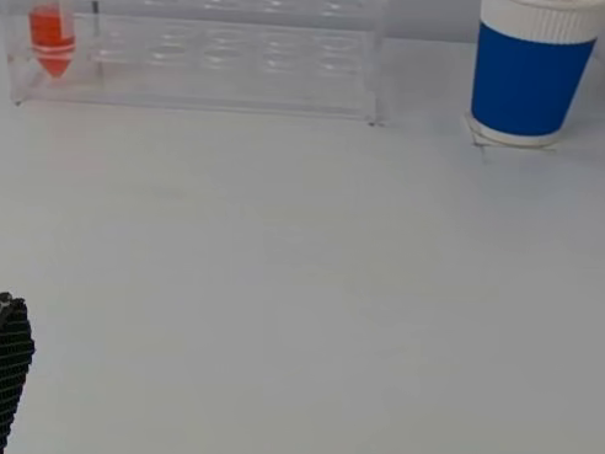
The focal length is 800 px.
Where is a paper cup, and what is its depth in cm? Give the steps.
Position in the image: (539, 31)
Opposite edges: (477, 52), (586, 63)
Size in pixels = sqrt((586 - 477)^2 + (63 - 52)^2) = 110 px
True size ≈ 6.3 cm
Distance = focal length * true size / size in pixels = 800 * 6.3 / 110 = 45.8 cm
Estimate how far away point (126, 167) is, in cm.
45.3
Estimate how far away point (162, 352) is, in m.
0.329
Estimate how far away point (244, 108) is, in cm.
52.2
